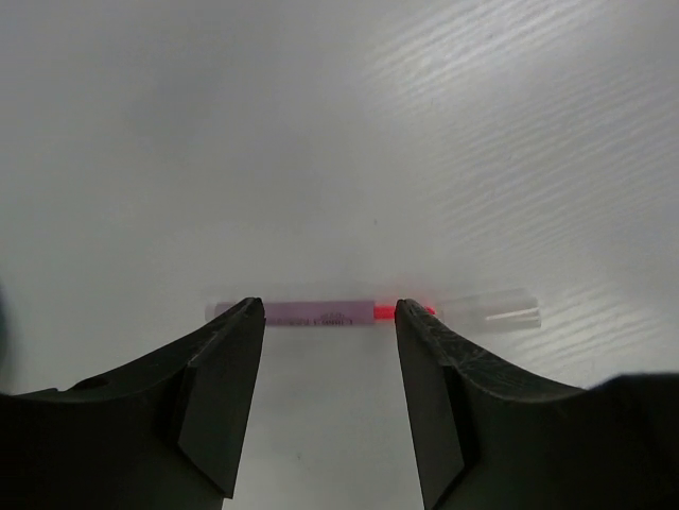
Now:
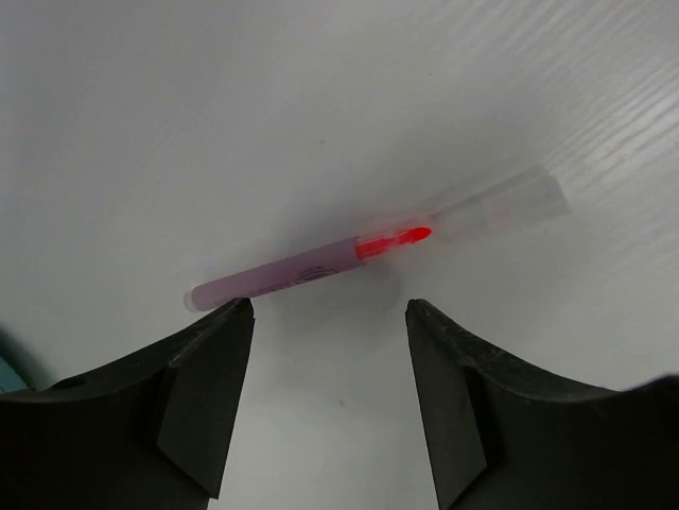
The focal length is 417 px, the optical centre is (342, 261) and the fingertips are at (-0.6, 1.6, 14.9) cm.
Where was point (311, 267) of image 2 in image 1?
[332, 312]
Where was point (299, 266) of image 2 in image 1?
[322, 309]
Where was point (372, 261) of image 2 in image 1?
[382, 325]
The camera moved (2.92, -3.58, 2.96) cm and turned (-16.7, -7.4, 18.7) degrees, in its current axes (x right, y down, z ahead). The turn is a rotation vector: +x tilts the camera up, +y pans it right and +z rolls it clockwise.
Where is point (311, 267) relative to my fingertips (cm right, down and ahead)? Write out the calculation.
Same point in image 1: (332, 312)
Lens distortion: small
With the camera's turn undone = (332, 312) rotated by (16.7, 7.4, -18.7) degrees = (383, 183)
Shift in y = 183 - 267 = -84 px
Pixels from centre = 183 - 261 = -78 px
Depth = (focal length × move down - pixels from centre × move ahead) / shift = (417 × (-3.58) - (-78) × 2.96) / (-84) = (-1492.86 - (-230.88)) / (-84) = -1261.98 / (-84) = 15.0 cm
Right of the camera = (x - centre x) × depth / focal length = (311 - 342) × 15.0 / 417 = -1.1 cm
Down from the camera = (y - centre y) × depth / focal length = (267 - 261) × 15.0 / 417 = 0.2 cm
Offset = (right, down, depth) - fingertips = (-1.1, 0.2, 15.0) - (-0.6, 1.6, 14.9) = (-0.5, -1.4, 0.1) cm
Between the fingers? maybe
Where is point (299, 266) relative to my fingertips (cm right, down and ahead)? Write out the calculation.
Same point in image 1: (322, 309)
Lens distortion: small
With the camera's turn undone = (322, 309) rotated by (16.7, 7.4, -18.7) degrees = (372, 184)
Shift in y = 184 - 266 = -82 px
Pixels from centre = 184 - 261 = -77 px
Depth = (focal length × move down - pixels from centre × move ahead) / shift = (417 × (-3.58) - (-77) × 2.96) / (-82) = (-1492.86 - (-227.92)) / (-82) = -1264.94 / (-82) = 15.4 cm
Right of the camera = (x - centre x) × depth / focal length = (299 - 342) × 15.4 / 417 = -1.6 cm
Down from the camera = (y - centre y) × depth / focal length = (266 - 261) × 15.4 / 417 = 0.2 cm
Offset = (right, down, depth) - fingertips = (-1.6, 0.2, 15.4) - (-0.6, 1.6, 14.9) = (-1.0, -1.4, 0.5) cm
Between the fingers? maybe
